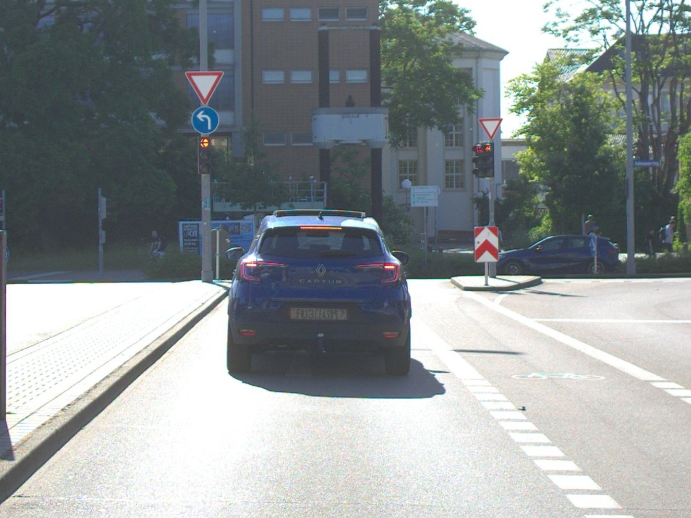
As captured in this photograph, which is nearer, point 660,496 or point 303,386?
point 660,496

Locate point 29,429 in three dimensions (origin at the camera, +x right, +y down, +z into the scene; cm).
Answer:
(-206, 111, 1164)

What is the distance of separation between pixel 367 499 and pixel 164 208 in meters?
69.1

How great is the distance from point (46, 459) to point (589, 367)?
9.36 m

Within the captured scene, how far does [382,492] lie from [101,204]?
68900 mm

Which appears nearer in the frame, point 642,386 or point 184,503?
point 184,503

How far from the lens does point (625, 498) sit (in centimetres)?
1016

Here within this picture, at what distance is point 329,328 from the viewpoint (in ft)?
54.5

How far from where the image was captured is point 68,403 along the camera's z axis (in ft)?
43.2

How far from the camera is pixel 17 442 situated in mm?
10984

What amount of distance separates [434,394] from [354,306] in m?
1.33

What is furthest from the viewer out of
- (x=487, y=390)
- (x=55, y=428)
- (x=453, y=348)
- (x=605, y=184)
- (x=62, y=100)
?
(x=62, y=100)

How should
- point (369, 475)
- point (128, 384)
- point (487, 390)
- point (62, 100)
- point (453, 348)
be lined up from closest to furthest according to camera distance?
point (369, 475)
point (128, 384)
point (487, 390)
point (453, 348)
point (62, 100)

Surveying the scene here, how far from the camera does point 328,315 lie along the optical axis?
1676 cm

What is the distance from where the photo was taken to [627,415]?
14.4 metres

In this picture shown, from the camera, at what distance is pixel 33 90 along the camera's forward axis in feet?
249

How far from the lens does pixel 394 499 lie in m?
9.98

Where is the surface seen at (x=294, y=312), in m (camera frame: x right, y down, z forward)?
(-0.48, 0.49, 16.67)

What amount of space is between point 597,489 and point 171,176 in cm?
6936

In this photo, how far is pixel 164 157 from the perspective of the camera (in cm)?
7783

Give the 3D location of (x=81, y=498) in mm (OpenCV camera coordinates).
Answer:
(-1447, 1303, 9782)

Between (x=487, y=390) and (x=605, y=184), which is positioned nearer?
(x=487, y=390)

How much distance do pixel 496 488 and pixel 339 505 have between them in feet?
3.68
